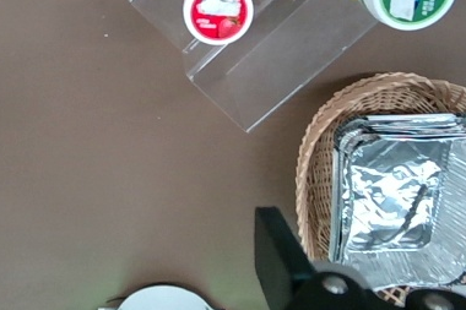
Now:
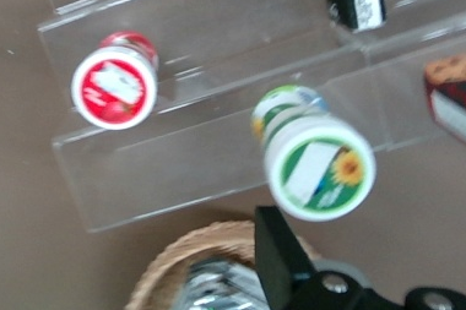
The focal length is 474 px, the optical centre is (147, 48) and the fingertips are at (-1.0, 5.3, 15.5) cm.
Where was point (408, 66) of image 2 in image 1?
out of view
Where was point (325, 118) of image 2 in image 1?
out of view
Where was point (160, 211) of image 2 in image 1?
[294, 90]
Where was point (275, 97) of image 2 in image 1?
out of view
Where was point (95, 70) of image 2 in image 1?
[197, 3]
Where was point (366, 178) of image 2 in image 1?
out of view
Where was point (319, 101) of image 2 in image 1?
out of view
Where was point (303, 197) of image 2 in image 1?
[408, 14]
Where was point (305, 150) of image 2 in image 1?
out of view
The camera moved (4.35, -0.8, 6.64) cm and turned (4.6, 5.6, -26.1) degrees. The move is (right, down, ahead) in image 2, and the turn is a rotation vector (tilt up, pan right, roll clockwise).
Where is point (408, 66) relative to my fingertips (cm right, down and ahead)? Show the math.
In image 1: out of view, so can't triangulate
Depth by eye ≈ 32.1 cm
Right of the camera = (x - centre x) × depth / focal length = (408 - 147) × 32.1 / 474 = 17.7 cm
Down from the camera = (y - centre y) × depth / focal length = (66 - 48) × 32.1 / 474 = 1.2 cm
From the fingertips = (right, down, depth) - fingertips = (17.7, 1.2, 32.1) - (-1.0, 5.3, 15.5) = (18.7, -4.1, 16.6) cm
Would the fingertips close on that exact spot? no
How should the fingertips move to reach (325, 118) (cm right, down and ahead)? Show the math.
In image 1: out of view, so can't triangulate
Depth by eye ≈ 25.8 cm
Right of the camera = (x - centre x) × depth / focal length = (325 - 147) × 25.8 / 474 = 9.7 cm
Down from the camera = (y - centre y) × depth / focal length = (118 - 48) × 25.8 / 474 = 3.8 cm
From the fingertips = (right, down, depth) - fingertips = (9.7, 3.8, 25.8) - (-1.0, 5.3, 15.5) = (10.7, -1.5, 10.3) cm
Would the fingertips close on that exact spot? no
